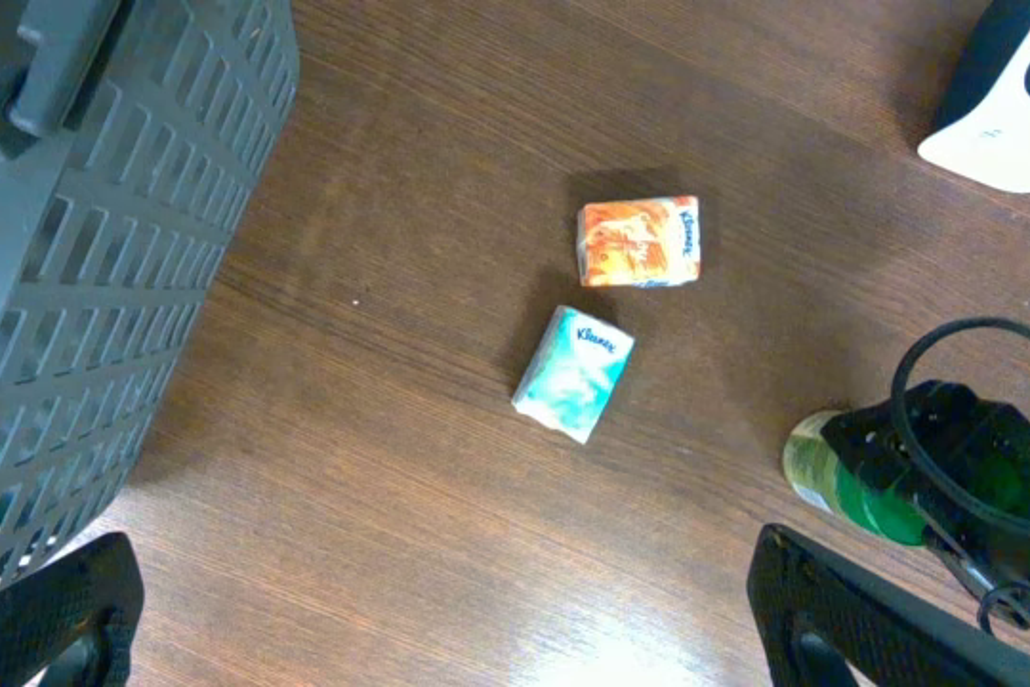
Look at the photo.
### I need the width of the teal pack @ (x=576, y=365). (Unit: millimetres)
approximately 53 mm

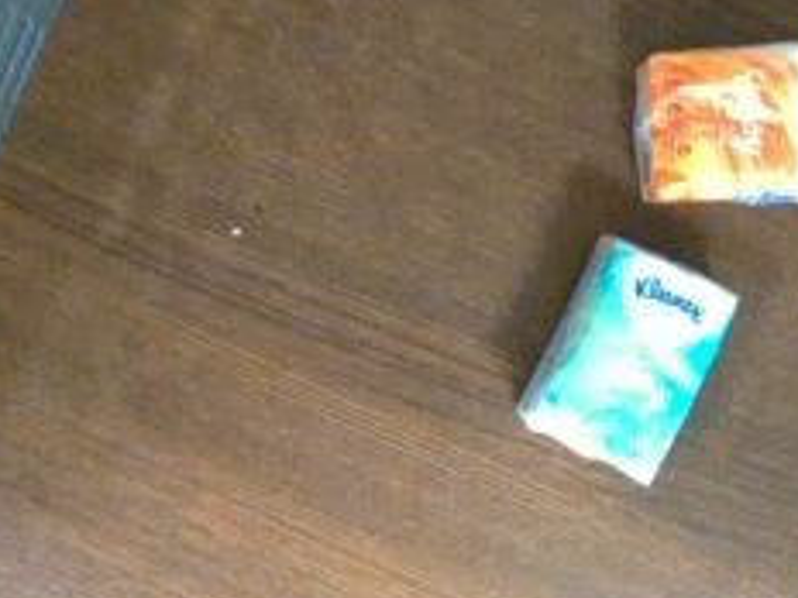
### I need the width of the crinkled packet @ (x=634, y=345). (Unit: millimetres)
approximately 53 mm

